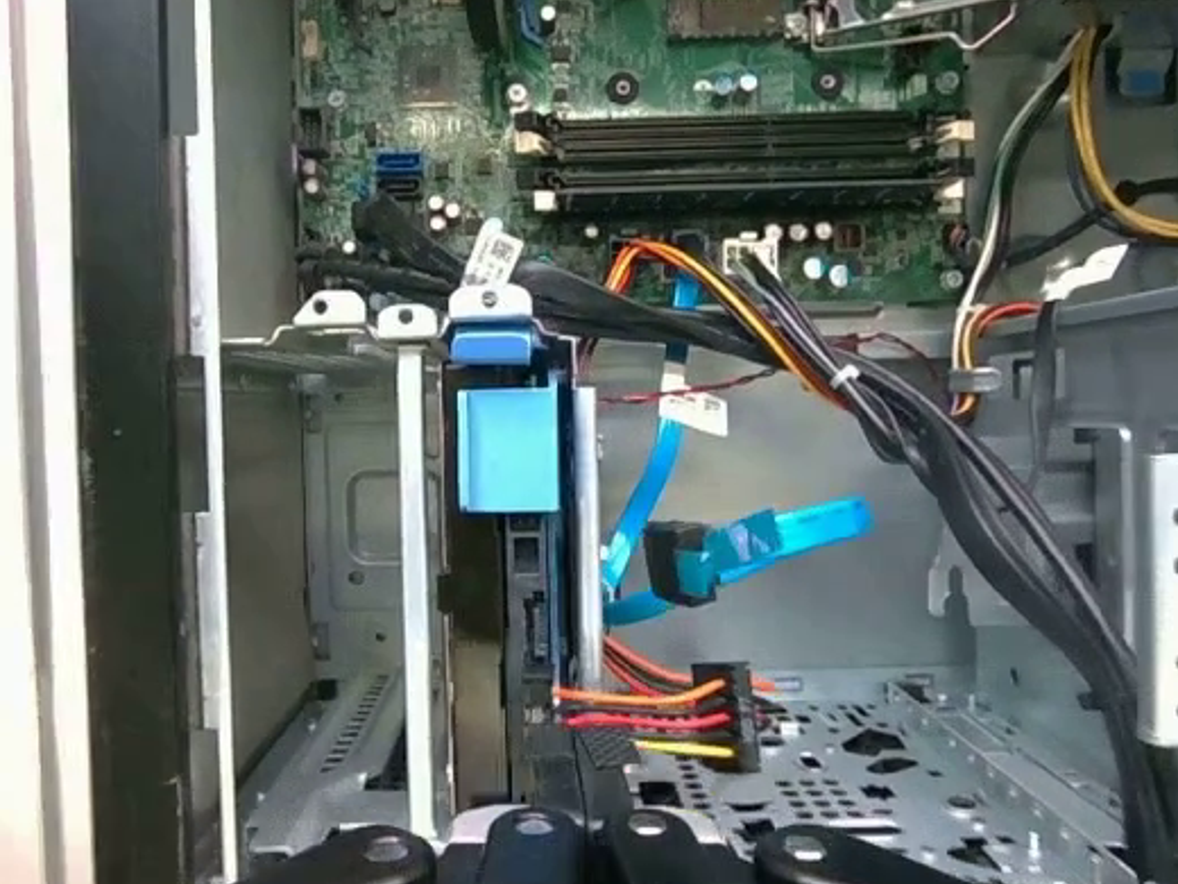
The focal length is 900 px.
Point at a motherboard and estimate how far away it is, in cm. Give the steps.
Position in the image: (562, 53)
Edge pixels: (297, 86), (963, 86)
Size in the image = 963 − 297 = 666 px
Actual size ≈ 24.2 cm
Depth = focal length × actual size / size in the image = 900 × 24.2 / 666 = 32.7 cm
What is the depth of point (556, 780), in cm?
14.5
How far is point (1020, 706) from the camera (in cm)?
30.4
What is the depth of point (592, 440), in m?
0.201
